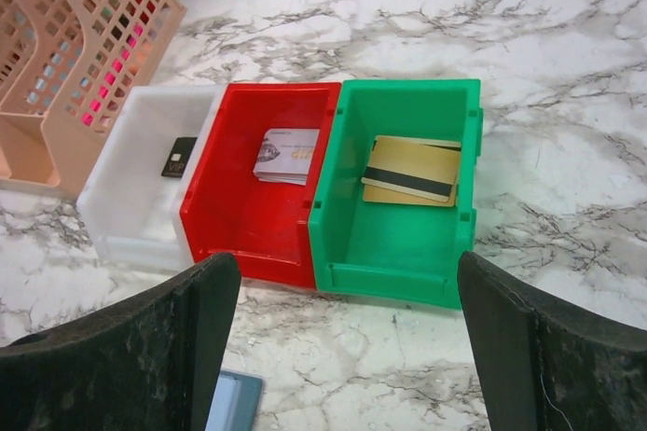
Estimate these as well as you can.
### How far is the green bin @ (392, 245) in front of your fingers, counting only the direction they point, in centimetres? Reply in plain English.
The forward distance from the fingertips along the gripper's pointing direction to the green bin @ (392, 245) is 13.1 centimetres.

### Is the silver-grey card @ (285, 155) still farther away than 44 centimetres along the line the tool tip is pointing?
No

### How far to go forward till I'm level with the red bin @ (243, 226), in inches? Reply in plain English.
Ignoring sideways offset, the red bin @ (243, 226) is ahead of the fingertips along the gripper's axis by 6.8 inches.

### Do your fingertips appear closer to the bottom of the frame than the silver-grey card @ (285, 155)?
Yes.

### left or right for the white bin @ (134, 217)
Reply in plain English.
The white bin @ (134, 217) is positioned to the gripper's left.

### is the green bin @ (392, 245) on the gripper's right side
Yes

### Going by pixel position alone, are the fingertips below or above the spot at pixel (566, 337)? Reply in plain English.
In the photo, the fingertips are above the spot at pixel (566, 337).

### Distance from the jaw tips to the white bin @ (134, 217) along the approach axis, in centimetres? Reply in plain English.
In the pointing direction, the distance still to close between the jaws and the white bin @ (134, 217) is 19.3 centimetres.

